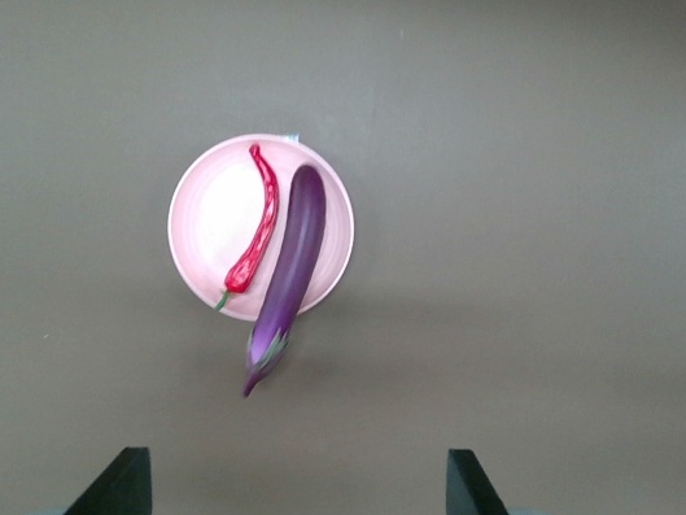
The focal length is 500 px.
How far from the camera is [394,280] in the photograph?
0.579m

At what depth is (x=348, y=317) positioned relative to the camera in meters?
0.583

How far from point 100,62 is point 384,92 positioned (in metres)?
0.305

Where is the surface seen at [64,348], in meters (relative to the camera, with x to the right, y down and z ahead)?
(-0.323, 0.105, 0.569)

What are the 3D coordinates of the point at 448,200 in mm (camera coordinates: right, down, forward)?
(118, -64, 570)

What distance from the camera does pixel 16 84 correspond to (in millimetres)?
529

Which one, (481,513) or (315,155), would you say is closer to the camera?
(481,513)

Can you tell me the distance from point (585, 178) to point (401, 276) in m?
0.234

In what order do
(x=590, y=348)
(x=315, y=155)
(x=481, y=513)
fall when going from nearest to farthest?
(x=481, y=513) → (x=315, y=155) → (x=590, y=348)

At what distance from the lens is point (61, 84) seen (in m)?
0.532

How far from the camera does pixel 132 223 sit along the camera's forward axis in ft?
1.825

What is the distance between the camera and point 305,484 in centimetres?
60.0

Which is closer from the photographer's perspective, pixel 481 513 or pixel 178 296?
pixel 481 513

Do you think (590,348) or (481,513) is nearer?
(481,513)

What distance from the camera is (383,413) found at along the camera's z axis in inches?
23.58

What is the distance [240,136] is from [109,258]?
0.204 metres

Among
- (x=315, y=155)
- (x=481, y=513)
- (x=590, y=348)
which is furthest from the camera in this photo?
(x=590, y=348)

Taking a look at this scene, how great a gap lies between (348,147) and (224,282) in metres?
0.201

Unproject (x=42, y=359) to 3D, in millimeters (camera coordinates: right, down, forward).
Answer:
(-349, 119, 569)

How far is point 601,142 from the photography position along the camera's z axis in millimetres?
566

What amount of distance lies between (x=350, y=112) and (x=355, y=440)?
0.381m

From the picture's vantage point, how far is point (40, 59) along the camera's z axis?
1.729ft

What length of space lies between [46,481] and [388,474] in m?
0.413
